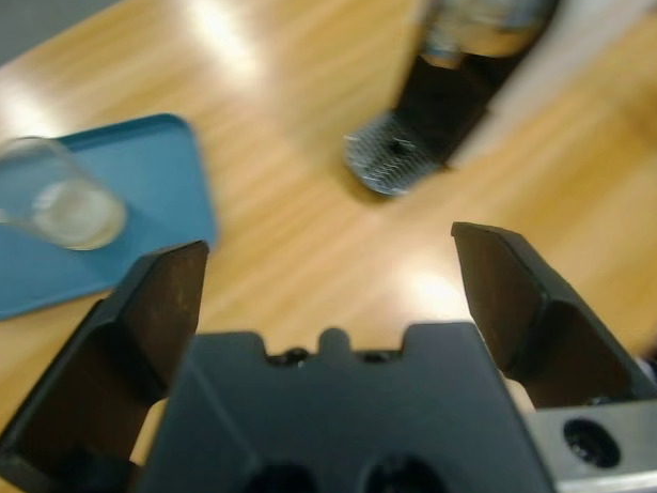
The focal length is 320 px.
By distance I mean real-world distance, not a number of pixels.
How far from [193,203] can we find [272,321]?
0.472ft

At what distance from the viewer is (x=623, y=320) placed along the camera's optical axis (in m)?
0.316

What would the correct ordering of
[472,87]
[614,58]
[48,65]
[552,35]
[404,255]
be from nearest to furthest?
[552,35] < [472,87] < [404,255] < [48,65] < [614,58]

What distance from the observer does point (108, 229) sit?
30.1 cm

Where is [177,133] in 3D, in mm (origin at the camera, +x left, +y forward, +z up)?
(160, 345, 120)

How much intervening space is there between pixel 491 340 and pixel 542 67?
204mm

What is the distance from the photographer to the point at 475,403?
0.044 m

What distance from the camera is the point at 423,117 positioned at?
1.029 ft

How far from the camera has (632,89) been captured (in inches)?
15.48

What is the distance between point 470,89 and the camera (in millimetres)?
250

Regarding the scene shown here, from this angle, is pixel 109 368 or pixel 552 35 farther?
pixel 552 35

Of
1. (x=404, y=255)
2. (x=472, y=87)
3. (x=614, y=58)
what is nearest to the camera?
(x=472, y=87)

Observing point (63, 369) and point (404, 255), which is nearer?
point (63, 369)

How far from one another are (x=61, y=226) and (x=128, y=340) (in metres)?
0.259

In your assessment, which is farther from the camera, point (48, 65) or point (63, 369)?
point (48, 65)

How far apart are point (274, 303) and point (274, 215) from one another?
0.090m

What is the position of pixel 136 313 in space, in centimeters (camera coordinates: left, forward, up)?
(4.7, 7.6, -1.6)

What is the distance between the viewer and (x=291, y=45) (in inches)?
15.10

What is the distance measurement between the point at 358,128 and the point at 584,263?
10.89 inches

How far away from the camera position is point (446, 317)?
0.310 metres

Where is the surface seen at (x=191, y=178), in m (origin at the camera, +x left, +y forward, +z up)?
(0.141, 0.333, 0.070)

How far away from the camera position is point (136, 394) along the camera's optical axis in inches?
3.17

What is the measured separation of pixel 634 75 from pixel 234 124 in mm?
504
